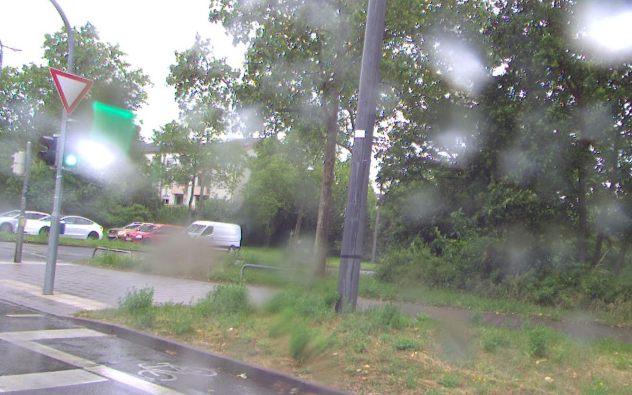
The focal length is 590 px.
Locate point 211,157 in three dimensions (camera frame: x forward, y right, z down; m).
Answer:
(56.08, -9.31, -3.42)

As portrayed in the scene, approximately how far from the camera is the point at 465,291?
1730 centimetres

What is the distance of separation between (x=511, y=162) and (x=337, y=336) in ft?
37.7

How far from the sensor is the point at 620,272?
17.4m

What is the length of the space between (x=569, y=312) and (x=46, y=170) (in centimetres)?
5925

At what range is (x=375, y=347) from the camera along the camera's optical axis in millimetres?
7686

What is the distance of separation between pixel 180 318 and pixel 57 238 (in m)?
21.4

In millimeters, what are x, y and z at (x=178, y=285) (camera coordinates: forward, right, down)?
(14860, -3347, 2096)

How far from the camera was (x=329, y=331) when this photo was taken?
28.2 feet

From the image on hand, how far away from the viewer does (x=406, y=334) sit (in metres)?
8.57

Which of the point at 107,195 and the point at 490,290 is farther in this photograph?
the point at 107,195

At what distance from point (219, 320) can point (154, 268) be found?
9.17 metres

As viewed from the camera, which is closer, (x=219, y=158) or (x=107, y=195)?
(x=219, y=158)

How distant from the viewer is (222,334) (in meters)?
8.15

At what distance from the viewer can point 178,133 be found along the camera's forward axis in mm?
53362

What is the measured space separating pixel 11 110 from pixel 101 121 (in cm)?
718

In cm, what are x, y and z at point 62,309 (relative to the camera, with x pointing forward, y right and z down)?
(1009, -413, 180)

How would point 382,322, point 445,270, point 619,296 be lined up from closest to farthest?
point 382,322 < point 619,296 < point 445,270

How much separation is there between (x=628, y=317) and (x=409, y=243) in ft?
54.8

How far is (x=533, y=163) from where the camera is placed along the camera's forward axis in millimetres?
16440

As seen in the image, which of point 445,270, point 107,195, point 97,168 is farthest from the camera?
point 107,195

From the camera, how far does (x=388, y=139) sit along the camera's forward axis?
30.6 meters
